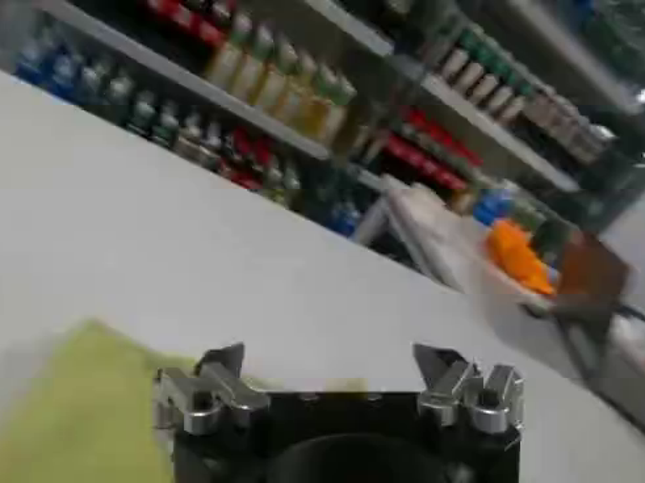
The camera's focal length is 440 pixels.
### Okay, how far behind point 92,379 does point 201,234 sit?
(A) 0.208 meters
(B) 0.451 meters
A

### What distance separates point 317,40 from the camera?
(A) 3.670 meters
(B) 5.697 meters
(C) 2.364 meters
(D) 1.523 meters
D

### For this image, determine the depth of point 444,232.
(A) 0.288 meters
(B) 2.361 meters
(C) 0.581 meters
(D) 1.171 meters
D

